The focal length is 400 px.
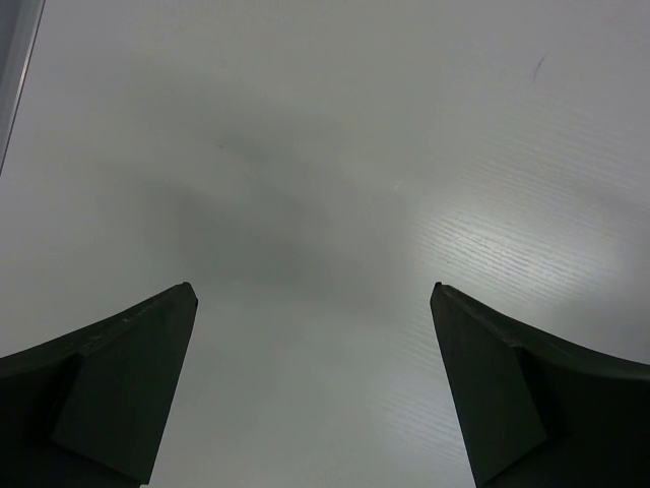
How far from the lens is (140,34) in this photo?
10.87 inches

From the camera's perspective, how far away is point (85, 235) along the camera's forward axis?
295mm

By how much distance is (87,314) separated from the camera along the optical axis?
301 millimetres

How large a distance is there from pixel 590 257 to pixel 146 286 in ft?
1.00

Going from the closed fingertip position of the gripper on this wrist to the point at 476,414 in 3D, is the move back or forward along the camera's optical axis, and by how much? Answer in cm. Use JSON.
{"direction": "back", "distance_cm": 4.2}

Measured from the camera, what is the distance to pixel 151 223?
28.8 centimetres

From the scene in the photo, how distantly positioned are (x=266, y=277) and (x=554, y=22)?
245 mm

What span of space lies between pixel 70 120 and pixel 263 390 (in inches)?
9.56

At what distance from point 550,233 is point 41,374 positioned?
0.883ft

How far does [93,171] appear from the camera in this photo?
0.29 meters

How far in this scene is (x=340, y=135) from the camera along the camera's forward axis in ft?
0.87

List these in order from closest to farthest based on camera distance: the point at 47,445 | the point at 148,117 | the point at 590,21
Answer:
the point at 47,445
the point at 590,21
the point at 148,117

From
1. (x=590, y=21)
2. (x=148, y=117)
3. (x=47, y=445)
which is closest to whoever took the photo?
(x=47, y=445)

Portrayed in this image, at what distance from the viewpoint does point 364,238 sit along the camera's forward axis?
0.27 metres

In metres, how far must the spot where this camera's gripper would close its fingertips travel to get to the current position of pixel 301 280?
0.13

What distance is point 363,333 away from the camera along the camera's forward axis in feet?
0.90

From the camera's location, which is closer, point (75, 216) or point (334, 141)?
point (334, 141)

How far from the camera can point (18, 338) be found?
12.21 inches

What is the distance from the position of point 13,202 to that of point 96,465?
0.968 feet

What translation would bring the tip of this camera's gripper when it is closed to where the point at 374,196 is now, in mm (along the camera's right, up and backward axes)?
(37, 50, -117)

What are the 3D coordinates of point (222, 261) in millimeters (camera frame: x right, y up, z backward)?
(-75, -12, -283)

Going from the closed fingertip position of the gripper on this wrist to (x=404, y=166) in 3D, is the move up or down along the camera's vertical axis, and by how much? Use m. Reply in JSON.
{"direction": "up", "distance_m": 0.070}

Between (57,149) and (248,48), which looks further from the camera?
(57,149)

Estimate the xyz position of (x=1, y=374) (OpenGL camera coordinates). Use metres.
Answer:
(-0.057, -0.023, -0.068)

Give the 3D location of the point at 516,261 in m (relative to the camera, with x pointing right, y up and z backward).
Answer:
(0.122, -0.011, -0.258)

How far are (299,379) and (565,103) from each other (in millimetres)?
253

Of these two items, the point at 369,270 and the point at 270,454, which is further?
the point at 270,454
